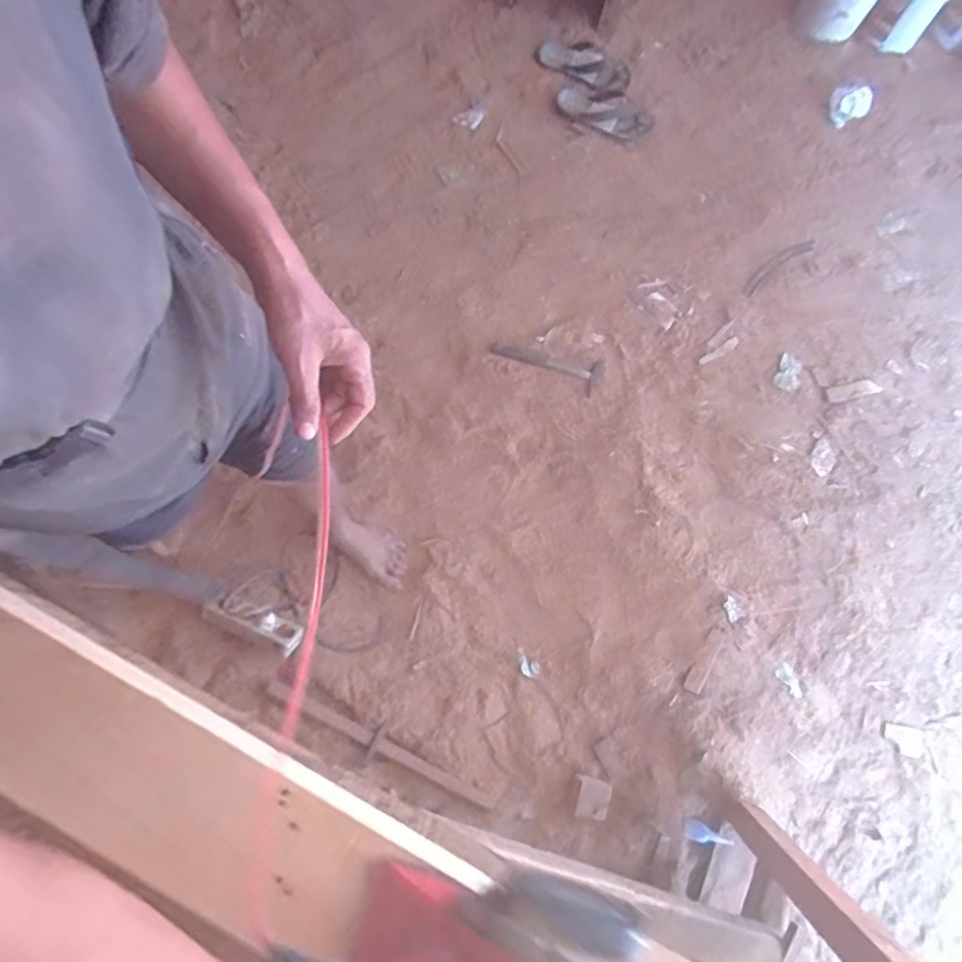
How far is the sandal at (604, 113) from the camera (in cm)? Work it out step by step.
Opposite edges: (558, 92), (651, 130)
Actual span ≈ 26.3 cm
Apparent span = √((651 − 558)² + (130 − 92)²) = 100 px
Focal length ≈ 570 px
Depth = focal length × actual span ÷ apparent span = 570 × 26.3 ÷ 100 = 149.9 cm
